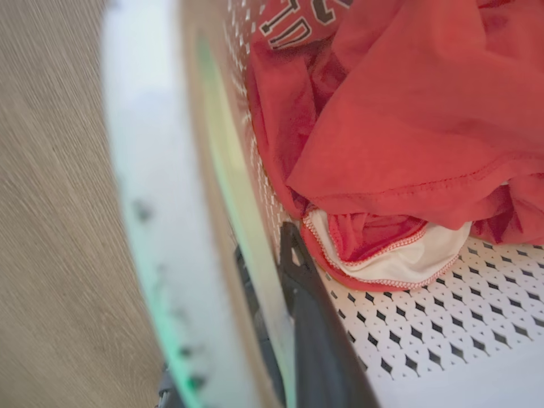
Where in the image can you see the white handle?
(157, 199)

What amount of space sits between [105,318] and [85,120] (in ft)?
0.800

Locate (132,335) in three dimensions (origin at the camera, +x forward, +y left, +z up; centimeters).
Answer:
(37.2, 18.4, -17.3)

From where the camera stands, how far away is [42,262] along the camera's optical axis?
31.4 cm

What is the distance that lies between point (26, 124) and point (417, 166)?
33.1cm

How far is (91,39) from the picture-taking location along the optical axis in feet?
0.791

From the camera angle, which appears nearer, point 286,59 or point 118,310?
point 286,59

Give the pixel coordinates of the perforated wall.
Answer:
(456, 317)

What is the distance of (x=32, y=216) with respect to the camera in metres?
0.293

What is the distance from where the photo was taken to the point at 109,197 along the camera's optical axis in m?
0.295

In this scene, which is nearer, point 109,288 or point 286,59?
point 286,59

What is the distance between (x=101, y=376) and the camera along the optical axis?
0.394m

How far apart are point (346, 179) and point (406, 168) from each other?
0.092ft

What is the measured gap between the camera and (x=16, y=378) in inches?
14.94

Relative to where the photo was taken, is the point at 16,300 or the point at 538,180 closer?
the point at 538,180

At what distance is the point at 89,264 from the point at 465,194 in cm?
36.7

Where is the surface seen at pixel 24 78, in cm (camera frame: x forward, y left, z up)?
(24.2, 22.3, 11.3)

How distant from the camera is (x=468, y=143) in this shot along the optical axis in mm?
119

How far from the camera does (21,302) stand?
332 millimetres
